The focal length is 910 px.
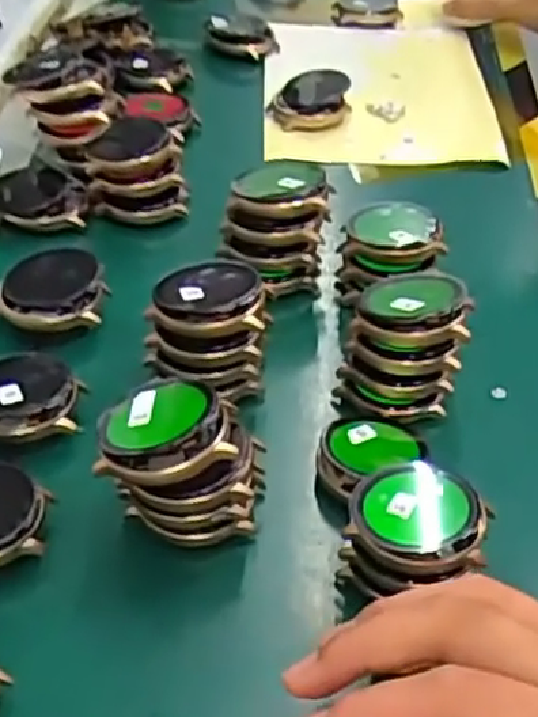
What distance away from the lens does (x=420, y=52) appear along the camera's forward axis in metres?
0.65

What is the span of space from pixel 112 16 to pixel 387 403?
0.40 m

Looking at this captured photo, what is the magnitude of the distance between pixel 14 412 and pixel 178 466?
0.290ft

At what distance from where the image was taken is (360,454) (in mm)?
352

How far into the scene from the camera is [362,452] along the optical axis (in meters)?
0.35

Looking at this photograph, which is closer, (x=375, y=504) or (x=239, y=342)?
(x=375, y=504)

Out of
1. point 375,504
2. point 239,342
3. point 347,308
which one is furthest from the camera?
point 347,308

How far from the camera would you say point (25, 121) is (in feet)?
1.69

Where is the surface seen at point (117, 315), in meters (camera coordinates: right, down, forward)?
(-0.070, -0.019, 0.438)

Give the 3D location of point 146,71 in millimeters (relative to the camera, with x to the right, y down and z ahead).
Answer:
(-75, -179, 603)

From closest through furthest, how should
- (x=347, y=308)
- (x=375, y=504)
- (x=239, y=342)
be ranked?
(x=375, y=504)
(x=239, y=342)
(x=347, y=308)

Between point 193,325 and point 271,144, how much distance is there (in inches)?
9.77

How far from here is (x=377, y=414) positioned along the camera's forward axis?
375 millimetres

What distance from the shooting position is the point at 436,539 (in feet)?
0.94

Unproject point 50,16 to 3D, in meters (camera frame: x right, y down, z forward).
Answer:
(-0.146, -0.229, 0.660)

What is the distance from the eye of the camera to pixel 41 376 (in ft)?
1.22

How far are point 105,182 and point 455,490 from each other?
26.4 cm

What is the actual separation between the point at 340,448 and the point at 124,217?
20.2 cm

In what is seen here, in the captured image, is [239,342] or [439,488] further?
[239,342]

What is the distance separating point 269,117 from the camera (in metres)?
0.58

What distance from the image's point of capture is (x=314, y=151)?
0.56 metres

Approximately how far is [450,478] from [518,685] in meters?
0.09
